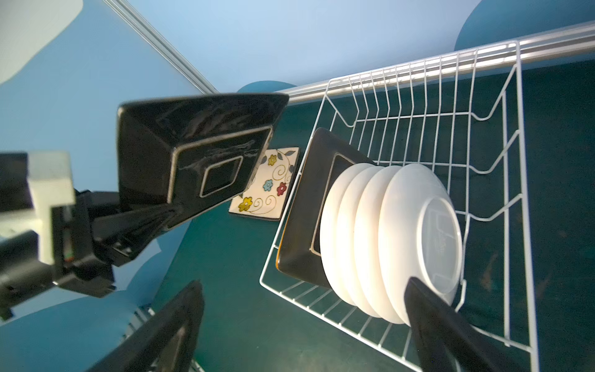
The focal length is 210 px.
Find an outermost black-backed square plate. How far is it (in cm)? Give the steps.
Location: (333, 155)
Edges: (298, 278), (346, 142)
Span in pixels = sqrt((346 - 298)**2 + (278 - 142)**2) = 144 px
True span ~ 19.9 cm
Distance = focal length * true span / span in pixels = 210 * 19.9 / 144 = 29.0 cm
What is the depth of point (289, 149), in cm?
61.2
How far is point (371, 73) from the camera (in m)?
0.459
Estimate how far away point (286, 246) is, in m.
0.260
